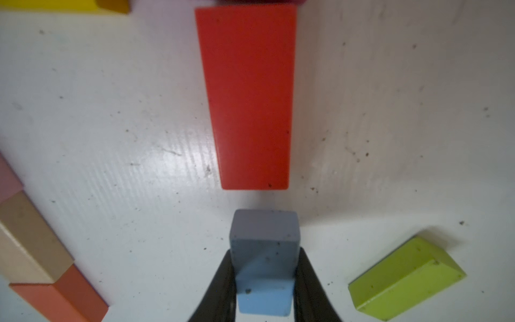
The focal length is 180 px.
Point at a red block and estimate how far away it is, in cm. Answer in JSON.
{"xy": [245, 35], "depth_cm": 5.8}
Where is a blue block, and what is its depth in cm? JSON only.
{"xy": [265, 231], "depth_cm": 8.2}
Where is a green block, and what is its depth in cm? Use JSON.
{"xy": [419, 270], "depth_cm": 10.4}
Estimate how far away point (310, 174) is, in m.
0.10
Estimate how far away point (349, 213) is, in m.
0.11
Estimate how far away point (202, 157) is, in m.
0.09
